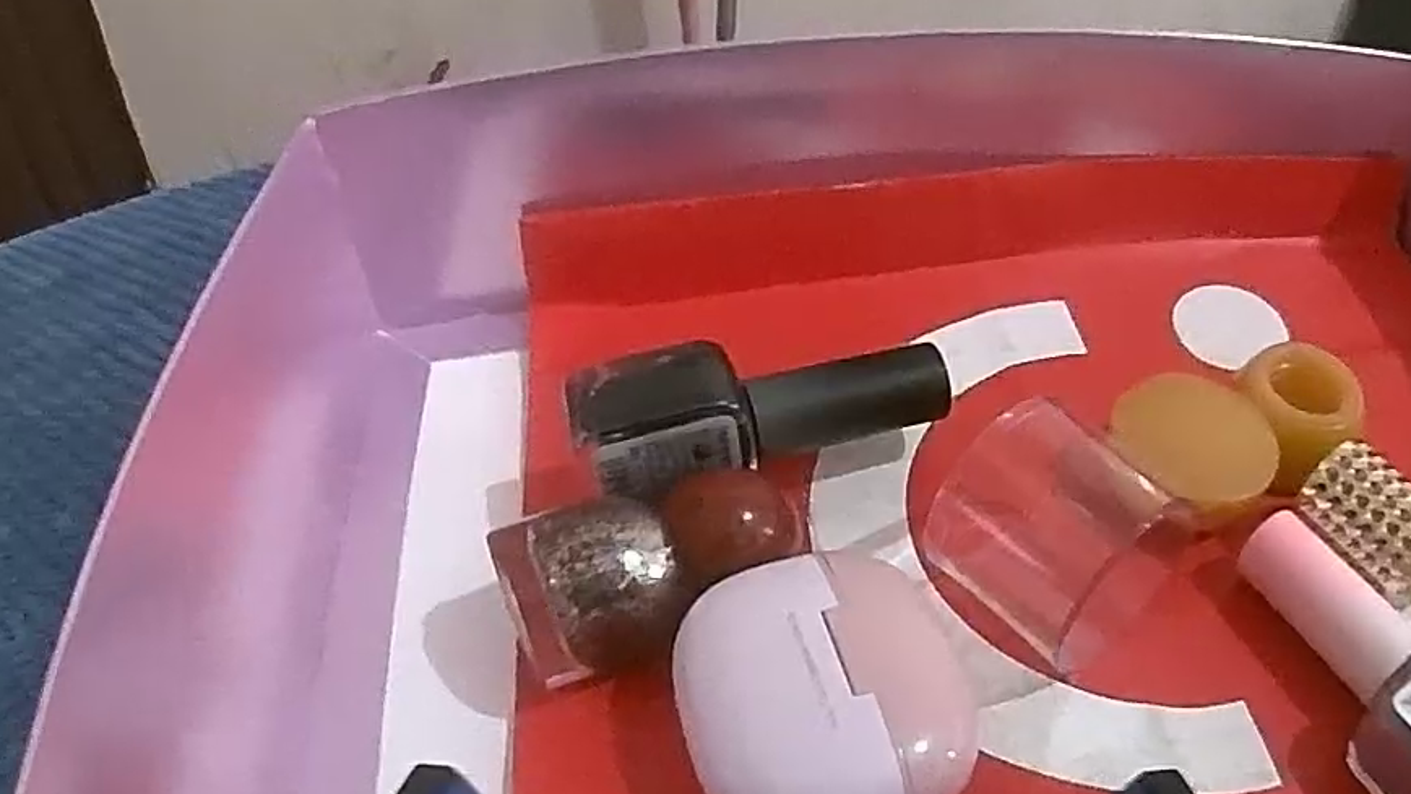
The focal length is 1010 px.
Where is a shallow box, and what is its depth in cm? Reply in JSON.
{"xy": [198, 523], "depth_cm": 14.9}
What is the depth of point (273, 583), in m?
0.177
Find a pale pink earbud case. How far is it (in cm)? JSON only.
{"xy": [824, 710], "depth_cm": 15.1}
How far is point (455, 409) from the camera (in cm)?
23.6
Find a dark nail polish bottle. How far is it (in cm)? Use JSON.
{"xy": [750, 409], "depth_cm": 19.4}
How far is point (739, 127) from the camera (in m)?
0.229
